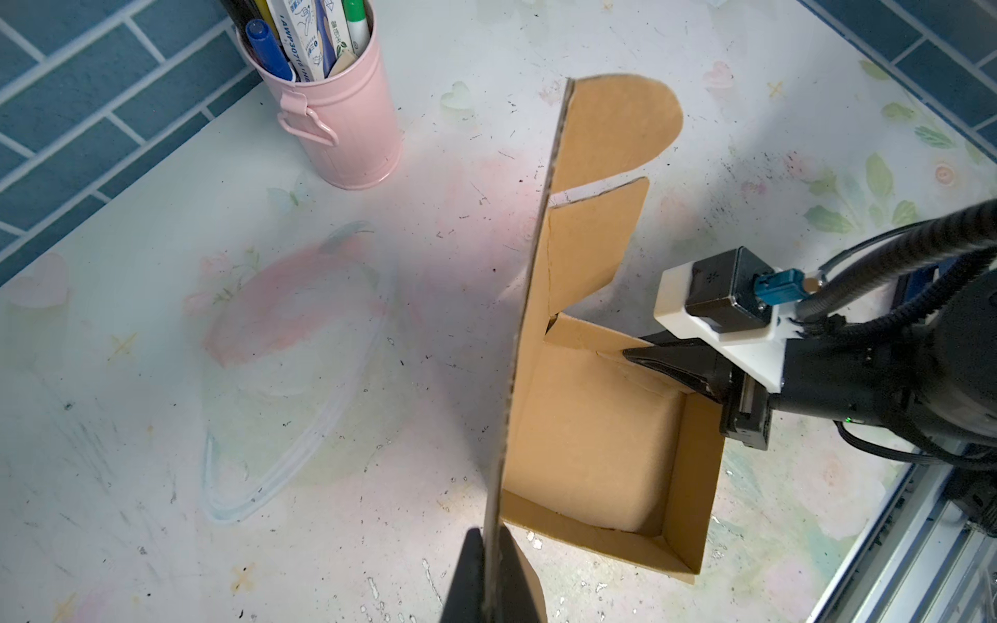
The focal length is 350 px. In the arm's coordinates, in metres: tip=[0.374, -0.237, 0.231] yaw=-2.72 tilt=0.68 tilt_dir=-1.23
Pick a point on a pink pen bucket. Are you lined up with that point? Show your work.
Pink pen bucket: at (337, 113)
Going straight down, the gripper lands at: (465, 458)
Error right in the image ≈ -0.100 m
Error up in the image ≈ 0.243 m
Image right, in the arm's axes = (cos(yaw), sin(yaw)) = (cos(-2.72), sin(-2.72)) = (-0.912, -0.409)
Image up, in the arm's axes = (-sin(yaw), cos(yaw)) = (0.409, -0.912)
Move = error right × image right + error up × image up = -0.100 × (-0.912, -0.409) + 0.243 × (0.409, -0.912) = (0.191, -0.181) m
Target = tip + move = (0.374, -0.237) + (0.191, -0.181) = (0.565, -0.418) m
Distance to move = √(0.191² + (-0.181)²) = 0.263 m
Lined up (within 0.02 m)? 0.263 ≥ 0.02, so no
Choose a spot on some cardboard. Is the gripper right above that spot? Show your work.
Cardboard: at (607, 470)
Going straight down, the gripper lands at: (465, 458)
Error right in the image ≈ 0.129 m
Error up in the image ≈ -0.012 m
Image right, in the arm's axes = (cos(yaw), sin(yaw)) = (cos(-2.72), sin(-2.72)) = (-0.912, -0.409)
Image up, in the arm's axes = (-sin(yaw), cos(yaw)) = (0.409, -0.912)
Move = error right × image right + error up × image up = 0.129 × (-0.912, -0.409) + (-0.012) × (0.409, -0.912) = (-0.123, -0.042) m
Target = tip + move = (0.374, -0.237) + (-0.123, -0.042) = (0.251, -0.279) m
Distance to move = √((-0.123)² + (-0.042)²) = 0.130 m
Lined up (within 0.02 m)? 0.130 ≥ 0.02, so no
